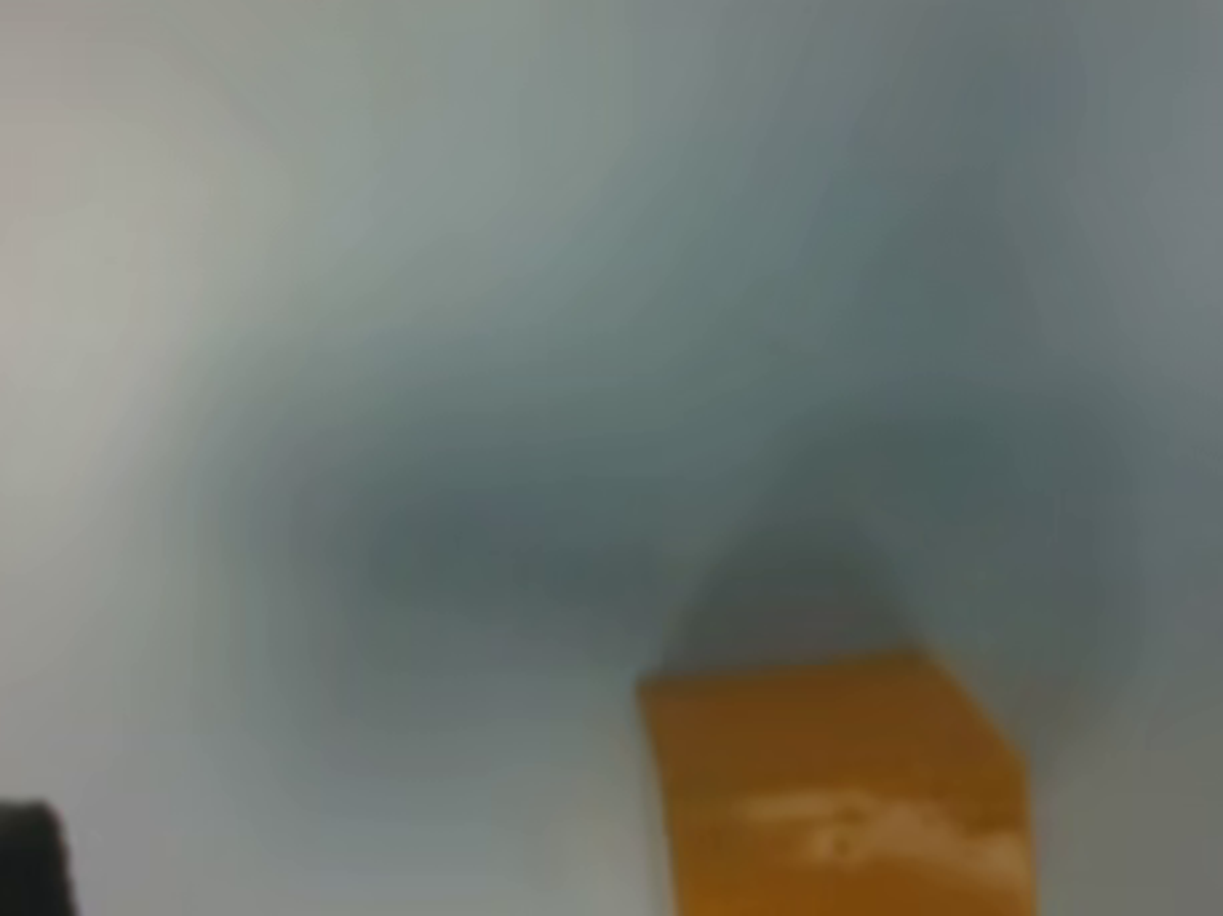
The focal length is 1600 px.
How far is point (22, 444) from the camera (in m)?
0.196
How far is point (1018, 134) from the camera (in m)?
0.206
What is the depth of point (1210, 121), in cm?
20.8
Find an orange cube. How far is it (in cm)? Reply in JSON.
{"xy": [850, 861], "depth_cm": 17.3}
